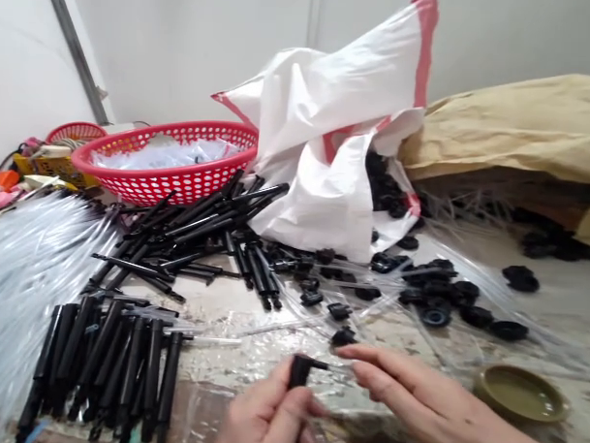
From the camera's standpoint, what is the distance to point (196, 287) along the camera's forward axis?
1.437ft

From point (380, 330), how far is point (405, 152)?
17.40 inches

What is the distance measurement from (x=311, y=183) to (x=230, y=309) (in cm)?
25.6

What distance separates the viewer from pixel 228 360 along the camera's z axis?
345 mm

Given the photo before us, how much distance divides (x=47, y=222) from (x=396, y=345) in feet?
1.847

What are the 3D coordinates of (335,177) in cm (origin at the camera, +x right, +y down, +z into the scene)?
(4.9, -7.9, 45.0)

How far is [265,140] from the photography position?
582 mm

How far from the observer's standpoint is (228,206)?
1.730 ft

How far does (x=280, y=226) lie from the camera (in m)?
0.501

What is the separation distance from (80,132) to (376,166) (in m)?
0.834

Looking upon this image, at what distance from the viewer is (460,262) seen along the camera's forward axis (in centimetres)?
55.9

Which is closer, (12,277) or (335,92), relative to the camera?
(12,277)

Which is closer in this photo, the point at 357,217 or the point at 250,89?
the point at 357,217

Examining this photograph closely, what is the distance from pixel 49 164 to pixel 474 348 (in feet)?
3.044

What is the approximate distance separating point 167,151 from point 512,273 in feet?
2.299

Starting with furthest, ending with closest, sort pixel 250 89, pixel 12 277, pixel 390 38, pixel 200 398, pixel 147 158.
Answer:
pixel 147 158 > pixel 250 89 > pixel 390 38 > pixel 12 277 > pixel 200 398

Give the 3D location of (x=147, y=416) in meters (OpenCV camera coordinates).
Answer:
(-0.137, 0.249, 0.268)

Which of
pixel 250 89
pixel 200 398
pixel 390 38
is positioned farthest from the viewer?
pixel 250 89

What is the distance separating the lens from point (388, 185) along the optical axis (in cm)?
64.3

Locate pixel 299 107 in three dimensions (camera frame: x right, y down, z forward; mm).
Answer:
(4, -247, 532)

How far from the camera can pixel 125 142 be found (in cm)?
73.6

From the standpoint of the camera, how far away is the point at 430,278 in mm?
497

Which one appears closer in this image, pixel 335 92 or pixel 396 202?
pixel 335 92
